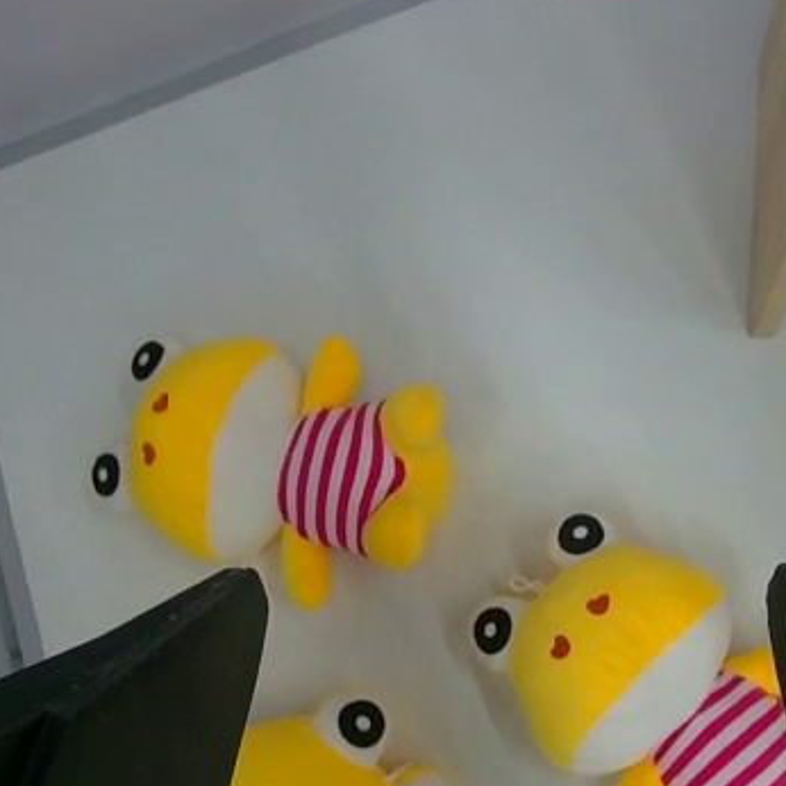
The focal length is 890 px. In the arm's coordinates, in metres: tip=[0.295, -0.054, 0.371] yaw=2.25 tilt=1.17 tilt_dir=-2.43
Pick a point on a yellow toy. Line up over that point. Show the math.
Yellow toy: at (239, 457)
Spot straight below the gripper: (574, 693)
Error right in the picture ≈ -0.169 m
Error up in the picture ≈ 0.119 m
Picture right, in the arm's axes = (cos(yaw), sin(yaw)) = (cos(2.25), sin(2.25)) = (-0.628, 0.778)
Picture up, in the arm's axes = (-sin(yaw), cos(yaw)) = (-0.778, -0.628)
Move = error right × picture right + error up × picture up = -0.169 × (-0.628, 0.778) + 0.119 × (-0.778, -0.628) = (0.014, -0.206) m
Goal = tip + move = (0.295, -0.054) + (0.014, -0.206) = (0.309, -0.260) m
Length of the move = √(0.014² + (-0.206)²) = 0.206 m
Lined up to begin with (within 0.02 m)? 0.206 ≥ 0.02, so no
